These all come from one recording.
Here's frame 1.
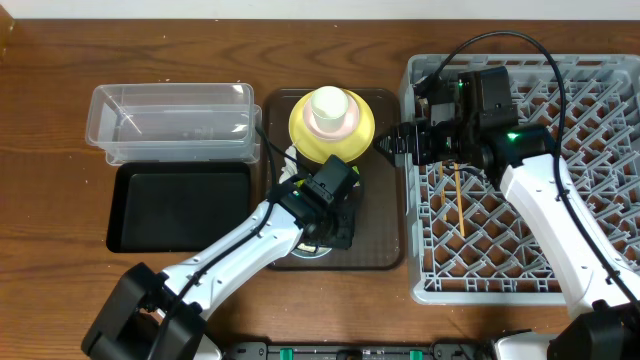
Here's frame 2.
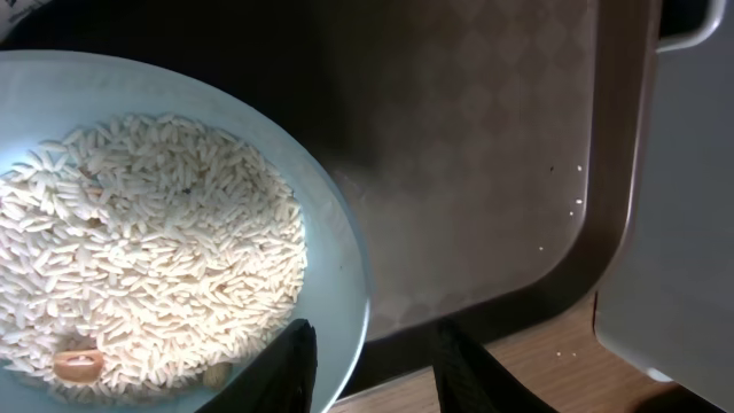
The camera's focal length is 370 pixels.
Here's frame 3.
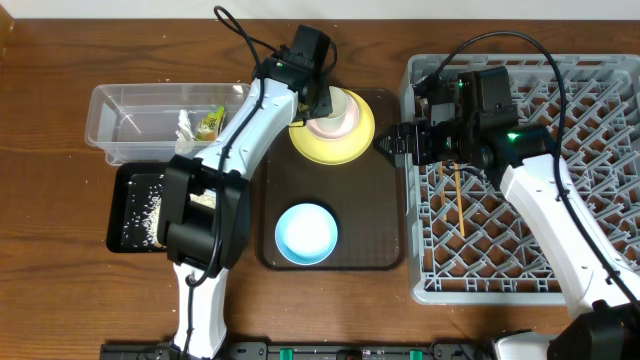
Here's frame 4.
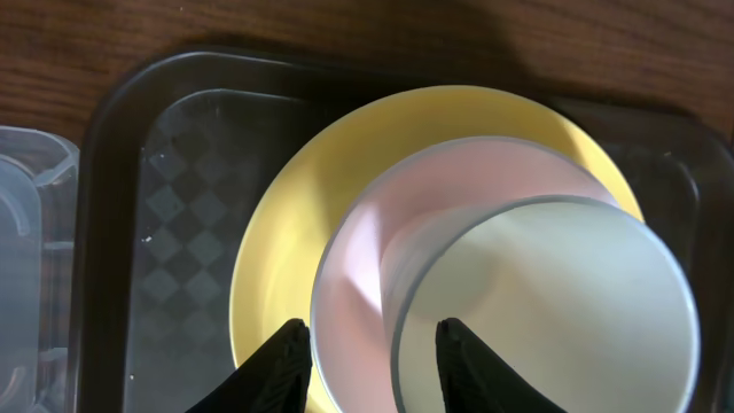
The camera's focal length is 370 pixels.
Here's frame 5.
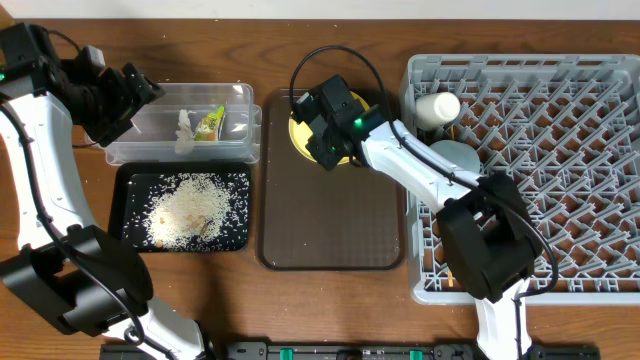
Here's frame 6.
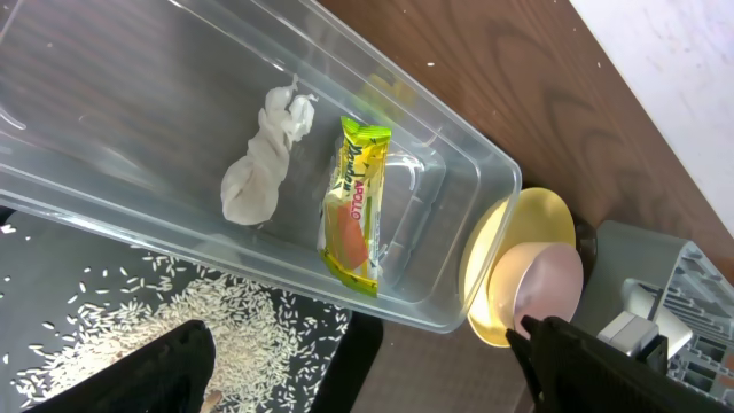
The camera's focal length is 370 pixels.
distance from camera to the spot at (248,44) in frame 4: 15.8 cm
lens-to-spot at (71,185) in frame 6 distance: 21.5 cm
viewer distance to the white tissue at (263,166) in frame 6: 24.8 cm
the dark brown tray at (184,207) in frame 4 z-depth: 15.9 cm
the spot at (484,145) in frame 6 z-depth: 25.5 cm
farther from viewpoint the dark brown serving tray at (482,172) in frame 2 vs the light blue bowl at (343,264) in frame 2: the dark brown serving tray
